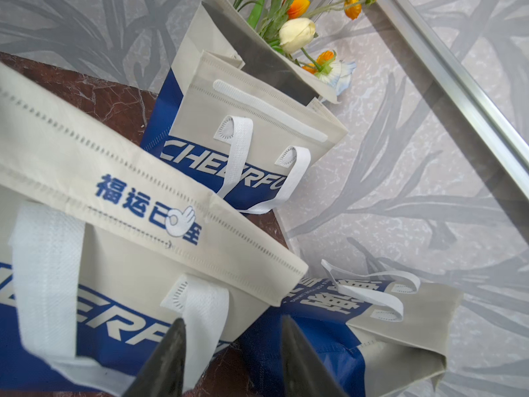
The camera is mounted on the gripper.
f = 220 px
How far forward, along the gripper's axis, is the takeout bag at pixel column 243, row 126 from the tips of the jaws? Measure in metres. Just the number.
0.168
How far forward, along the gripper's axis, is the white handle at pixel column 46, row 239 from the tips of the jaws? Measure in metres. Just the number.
0.019
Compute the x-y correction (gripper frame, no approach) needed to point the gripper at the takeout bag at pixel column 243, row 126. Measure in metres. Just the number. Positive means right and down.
(0.009, -0.050)
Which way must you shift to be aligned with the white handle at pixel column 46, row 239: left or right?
left
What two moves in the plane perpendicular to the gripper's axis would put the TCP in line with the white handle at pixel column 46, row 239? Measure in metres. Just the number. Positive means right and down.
(-0.084, -0.028)
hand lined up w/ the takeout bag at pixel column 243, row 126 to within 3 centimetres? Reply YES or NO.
NO
